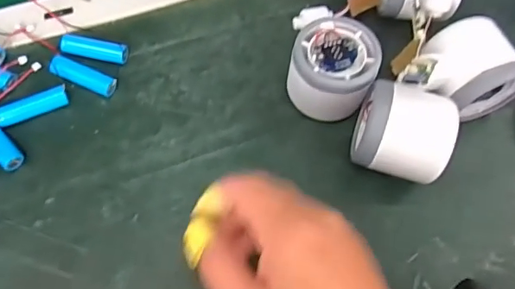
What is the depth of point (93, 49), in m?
0.373
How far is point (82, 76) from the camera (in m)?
0.361
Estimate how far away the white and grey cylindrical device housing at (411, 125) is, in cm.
32.4
